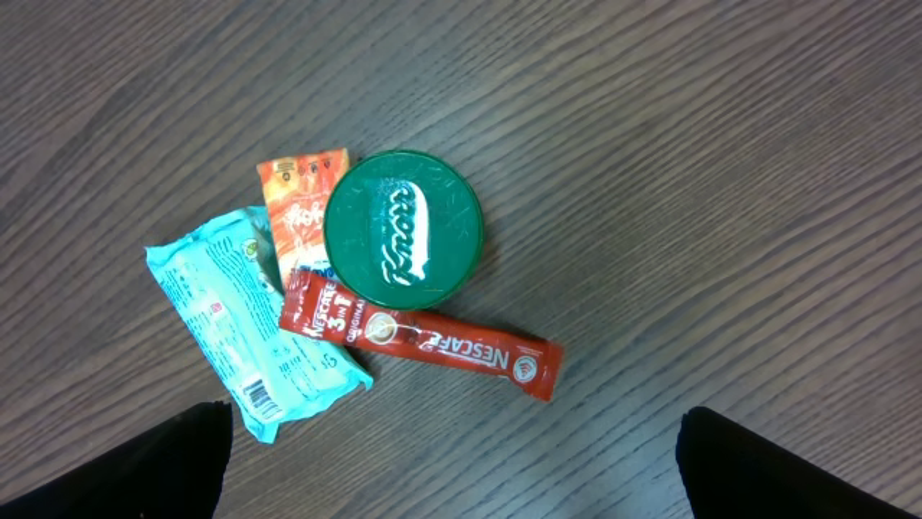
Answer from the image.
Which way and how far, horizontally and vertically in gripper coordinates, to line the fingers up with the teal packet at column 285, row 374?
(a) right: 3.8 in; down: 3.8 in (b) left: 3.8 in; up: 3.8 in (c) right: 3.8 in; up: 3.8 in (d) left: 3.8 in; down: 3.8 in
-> d
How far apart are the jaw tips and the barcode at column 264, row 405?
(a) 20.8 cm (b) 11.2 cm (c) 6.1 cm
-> a
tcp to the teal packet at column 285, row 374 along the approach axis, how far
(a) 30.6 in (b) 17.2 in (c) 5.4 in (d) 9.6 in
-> c
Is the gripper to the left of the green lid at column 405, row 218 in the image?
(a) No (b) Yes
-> a
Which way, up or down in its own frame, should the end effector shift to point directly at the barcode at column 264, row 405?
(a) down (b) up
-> a
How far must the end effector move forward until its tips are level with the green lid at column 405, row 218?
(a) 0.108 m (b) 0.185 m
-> a
